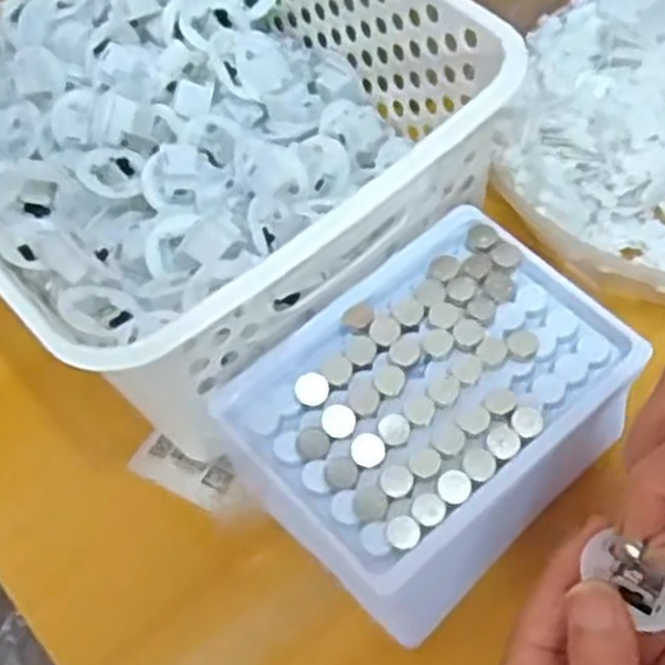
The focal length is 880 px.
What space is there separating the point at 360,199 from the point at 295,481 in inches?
3.94

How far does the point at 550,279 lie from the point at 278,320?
0.102 meters

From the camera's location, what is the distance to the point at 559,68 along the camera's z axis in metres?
0.462

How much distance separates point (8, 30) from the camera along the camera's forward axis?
0.484 metres

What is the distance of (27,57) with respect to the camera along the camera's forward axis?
46.7 centimetres

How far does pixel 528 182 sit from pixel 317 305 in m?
0.148

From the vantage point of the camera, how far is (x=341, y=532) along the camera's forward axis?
0.289 metres

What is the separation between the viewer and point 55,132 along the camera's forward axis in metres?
0.455

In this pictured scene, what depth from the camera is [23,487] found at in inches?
15.42

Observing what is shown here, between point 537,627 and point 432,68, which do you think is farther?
point 432,68

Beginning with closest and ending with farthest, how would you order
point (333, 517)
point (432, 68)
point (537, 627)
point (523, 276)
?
point (537, 627), point (333, 517), point (523, 276), point (432, 68)

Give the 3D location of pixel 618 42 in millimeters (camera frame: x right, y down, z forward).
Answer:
(151, -150, 467)

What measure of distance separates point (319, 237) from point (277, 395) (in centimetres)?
5.9

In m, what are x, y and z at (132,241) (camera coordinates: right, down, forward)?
(-0.084, -0.037, 0.390)

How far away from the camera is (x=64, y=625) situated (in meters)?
0.355

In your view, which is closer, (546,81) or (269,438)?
(269,438)

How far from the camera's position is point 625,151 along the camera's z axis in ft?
1.412

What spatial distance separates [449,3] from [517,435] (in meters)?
0.179

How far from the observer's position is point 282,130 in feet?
1.417

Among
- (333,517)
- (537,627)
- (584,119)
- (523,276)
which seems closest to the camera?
(537,627)

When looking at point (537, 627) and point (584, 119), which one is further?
point (584, 119)

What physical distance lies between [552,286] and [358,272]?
75 millimetres

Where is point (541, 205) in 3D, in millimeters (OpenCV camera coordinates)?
(98, -58, 412)
